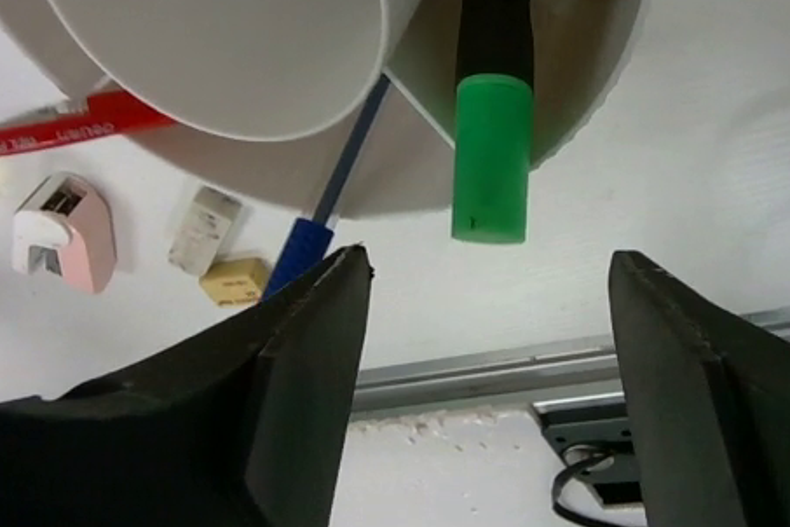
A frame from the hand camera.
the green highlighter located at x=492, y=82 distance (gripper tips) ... 0.040 m
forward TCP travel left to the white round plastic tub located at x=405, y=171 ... 0.035 m
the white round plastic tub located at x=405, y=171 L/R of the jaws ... left
